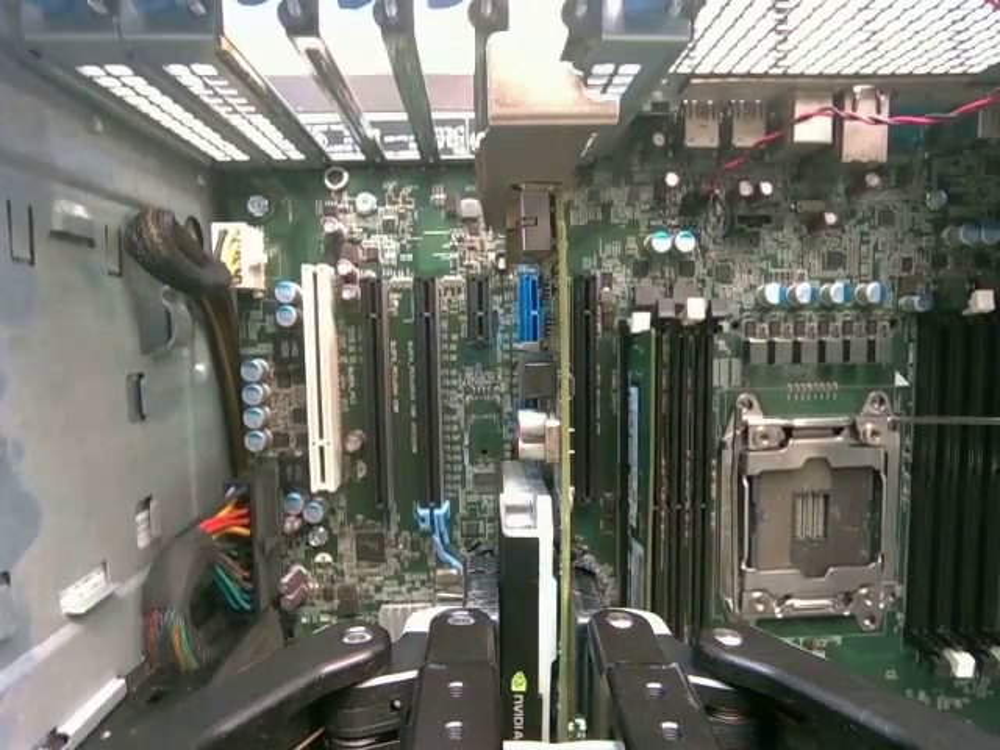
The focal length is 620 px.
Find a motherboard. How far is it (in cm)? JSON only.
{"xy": [775, 308], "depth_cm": 24.8}
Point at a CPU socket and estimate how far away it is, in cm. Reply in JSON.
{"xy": [807, 485], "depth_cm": 25.3}
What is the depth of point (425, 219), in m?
0.241
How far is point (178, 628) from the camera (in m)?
0.180
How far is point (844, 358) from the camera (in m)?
0.244
